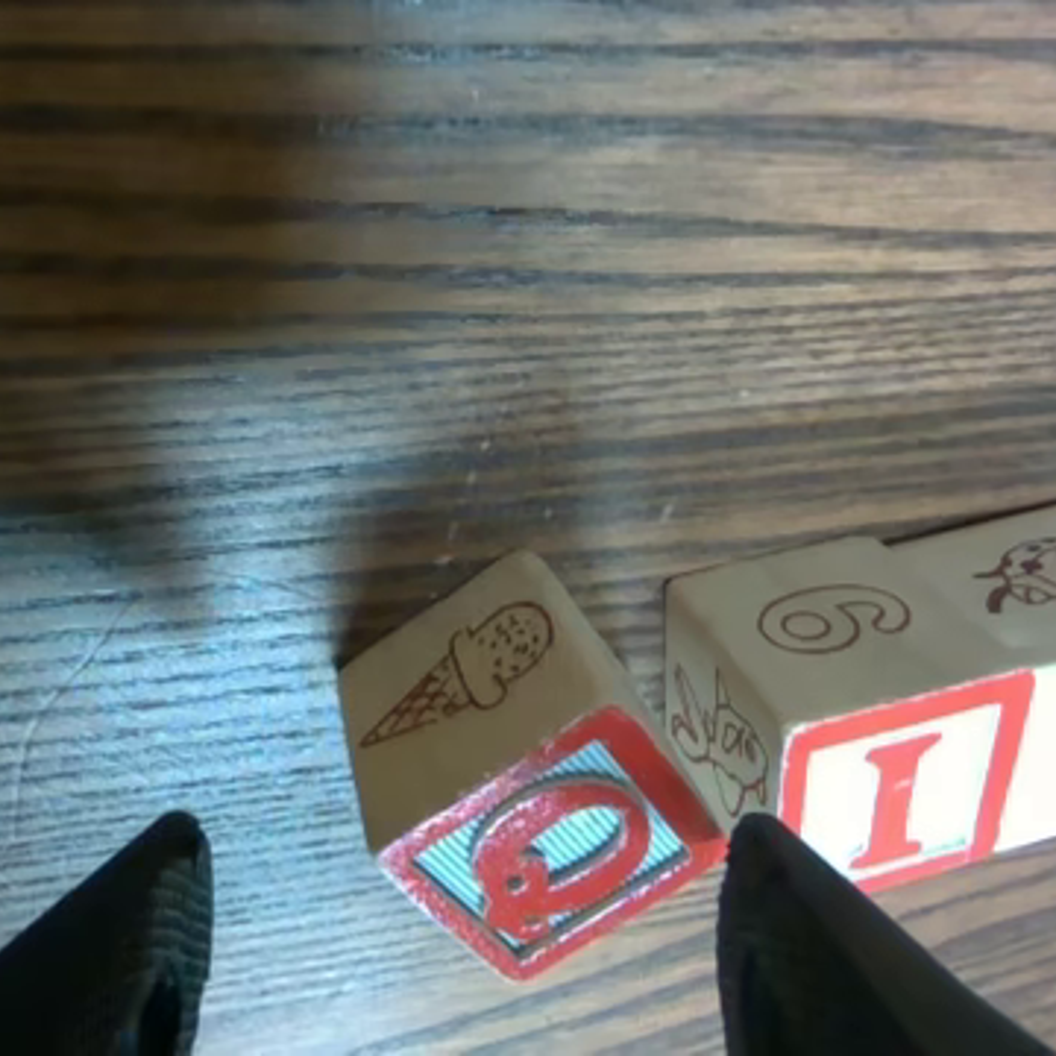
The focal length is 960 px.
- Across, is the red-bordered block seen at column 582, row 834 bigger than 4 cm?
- No.
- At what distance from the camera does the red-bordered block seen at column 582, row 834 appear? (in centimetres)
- That's 9.9 cm.
